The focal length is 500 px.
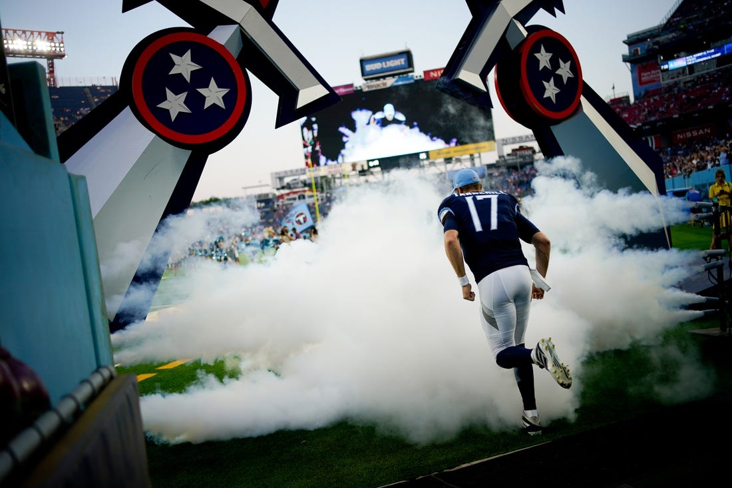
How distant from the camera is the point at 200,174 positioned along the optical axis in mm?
4309

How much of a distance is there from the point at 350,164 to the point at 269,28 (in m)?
28.0

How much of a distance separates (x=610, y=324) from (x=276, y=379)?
10.9 ft

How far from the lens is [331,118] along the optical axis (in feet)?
102

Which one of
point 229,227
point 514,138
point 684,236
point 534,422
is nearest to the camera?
point 534,422

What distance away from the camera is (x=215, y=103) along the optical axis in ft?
13.5

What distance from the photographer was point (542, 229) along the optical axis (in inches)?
224

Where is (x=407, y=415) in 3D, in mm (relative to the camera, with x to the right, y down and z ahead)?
(301, 1238, 3627)

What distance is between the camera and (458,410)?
361cm

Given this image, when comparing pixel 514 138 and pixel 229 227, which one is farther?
pixel 514 138

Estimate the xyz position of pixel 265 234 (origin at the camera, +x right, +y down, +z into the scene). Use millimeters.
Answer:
(-3155, -314, 15789)

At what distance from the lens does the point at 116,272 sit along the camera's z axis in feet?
13.1

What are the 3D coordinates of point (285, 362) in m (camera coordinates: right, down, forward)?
(-0.82, 1.21, 5.11)

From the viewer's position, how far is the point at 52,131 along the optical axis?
204cm

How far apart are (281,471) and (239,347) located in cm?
242

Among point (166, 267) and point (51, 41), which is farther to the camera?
point (51, 41)

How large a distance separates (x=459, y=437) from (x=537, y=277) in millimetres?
1238

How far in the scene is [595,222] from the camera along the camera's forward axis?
569 cm

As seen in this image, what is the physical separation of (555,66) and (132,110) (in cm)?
441

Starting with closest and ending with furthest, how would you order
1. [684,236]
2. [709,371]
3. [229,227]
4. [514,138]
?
1. [709,371]
2. [229,227]
3. [684,236]
4. [514,138]

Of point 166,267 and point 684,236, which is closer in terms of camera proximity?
point 166,267

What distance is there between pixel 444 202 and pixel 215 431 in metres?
2.46

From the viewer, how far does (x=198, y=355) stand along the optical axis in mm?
5488
